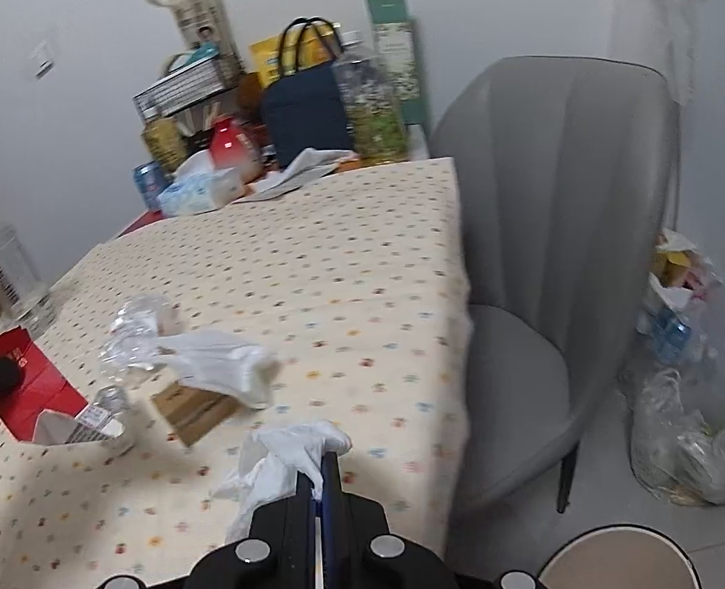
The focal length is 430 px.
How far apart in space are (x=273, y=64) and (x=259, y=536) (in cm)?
95.2

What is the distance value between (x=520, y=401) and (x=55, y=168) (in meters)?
1.561

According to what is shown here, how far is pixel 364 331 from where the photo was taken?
308 mm

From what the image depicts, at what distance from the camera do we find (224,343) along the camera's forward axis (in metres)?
0.297

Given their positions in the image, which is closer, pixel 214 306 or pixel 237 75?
pixel 214 306

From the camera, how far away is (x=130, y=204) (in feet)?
4.025

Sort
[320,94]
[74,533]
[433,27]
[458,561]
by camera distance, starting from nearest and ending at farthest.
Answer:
[74,533]
[320,94]
[458,561]
[433,27]

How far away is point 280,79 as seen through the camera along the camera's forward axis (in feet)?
2.350

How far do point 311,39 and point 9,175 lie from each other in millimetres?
1333

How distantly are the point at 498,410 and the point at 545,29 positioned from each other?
903 millimetres

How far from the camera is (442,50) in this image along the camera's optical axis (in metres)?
0.908

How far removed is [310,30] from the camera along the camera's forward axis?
763 mm

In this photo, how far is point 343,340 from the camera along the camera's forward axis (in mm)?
305

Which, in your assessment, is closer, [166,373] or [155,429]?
[155,429]

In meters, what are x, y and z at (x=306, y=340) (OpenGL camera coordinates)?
(-0.042, -0.034, -0.317)

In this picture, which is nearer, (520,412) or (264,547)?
(264,547)

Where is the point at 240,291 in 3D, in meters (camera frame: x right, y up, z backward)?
(-0.120, 0.005, -0.409)

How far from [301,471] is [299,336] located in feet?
0.694

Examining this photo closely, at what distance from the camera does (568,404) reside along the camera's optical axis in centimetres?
55.9

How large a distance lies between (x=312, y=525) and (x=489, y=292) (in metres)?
0.747

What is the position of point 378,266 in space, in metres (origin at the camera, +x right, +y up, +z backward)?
(0.014, 0.026, -0.389)

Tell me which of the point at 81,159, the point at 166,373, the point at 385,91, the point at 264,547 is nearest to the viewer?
the point at 264,547

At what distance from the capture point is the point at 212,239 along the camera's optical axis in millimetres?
566
